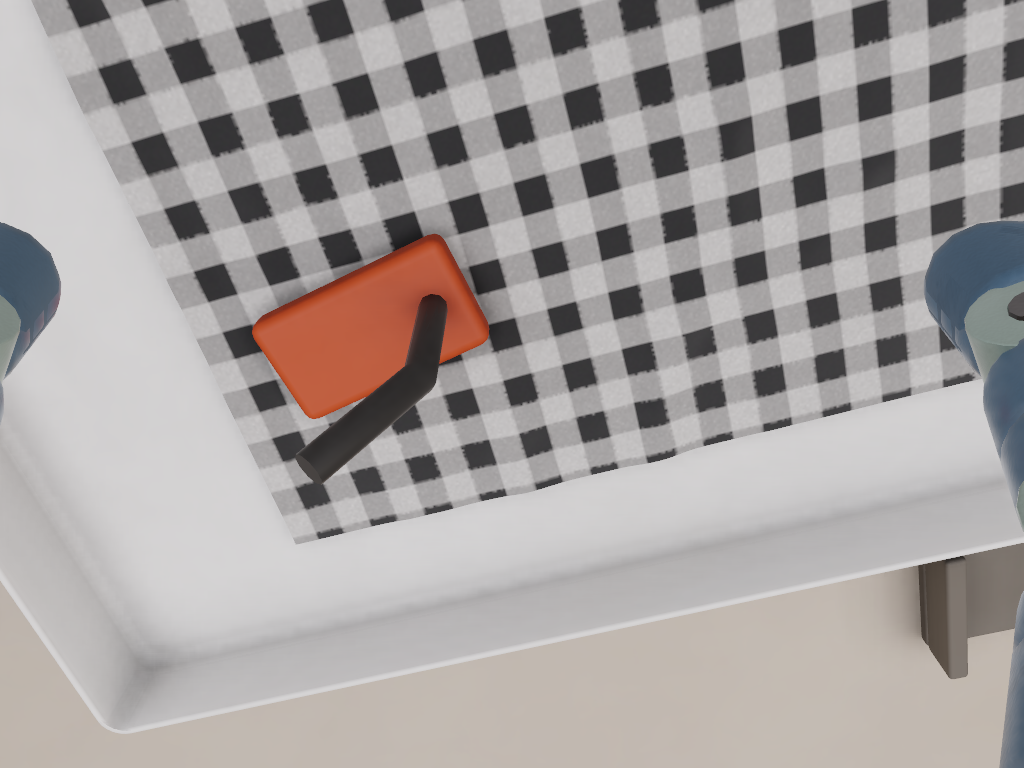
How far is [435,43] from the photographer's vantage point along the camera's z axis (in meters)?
0.297

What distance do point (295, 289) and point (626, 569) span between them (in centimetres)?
21.2

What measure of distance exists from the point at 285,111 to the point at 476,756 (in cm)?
37.8

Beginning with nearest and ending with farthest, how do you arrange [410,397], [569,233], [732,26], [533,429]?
[410,397]
[732,26]
[569,233]
[533,429]

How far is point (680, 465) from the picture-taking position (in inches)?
15.16

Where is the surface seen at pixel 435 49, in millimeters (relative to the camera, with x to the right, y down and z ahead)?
(-29, -127, 298)

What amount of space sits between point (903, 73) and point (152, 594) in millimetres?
425

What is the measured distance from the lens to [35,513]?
0.377 m

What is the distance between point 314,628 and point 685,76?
1.066 feet

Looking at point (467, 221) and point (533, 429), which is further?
point (533, 429)

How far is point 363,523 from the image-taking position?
39.0 cm

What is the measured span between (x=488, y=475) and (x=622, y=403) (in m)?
0.073

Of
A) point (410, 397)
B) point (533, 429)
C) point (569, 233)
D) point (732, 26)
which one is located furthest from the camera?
point (533, 429)

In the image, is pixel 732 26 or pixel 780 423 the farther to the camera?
pixel 780 423

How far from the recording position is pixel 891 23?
11.72 inches

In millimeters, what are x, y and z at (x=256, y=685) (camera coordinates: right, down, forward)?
(-128, 151, 395)

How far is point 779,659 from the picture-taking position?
0.447m

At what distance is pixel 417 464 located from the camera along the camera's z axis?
1.236 ft

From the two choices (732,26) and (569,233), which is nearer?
(732,26)

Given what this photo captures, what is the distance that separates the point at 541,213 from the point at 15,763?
1.484 feet

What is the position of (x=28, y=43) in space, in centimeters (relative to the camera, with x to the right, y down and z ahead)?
(-18.3, -12.9, 29.8)

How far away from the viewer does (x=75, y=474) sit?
14.98 inches

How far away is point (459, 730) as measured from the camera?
46.6 centimetres
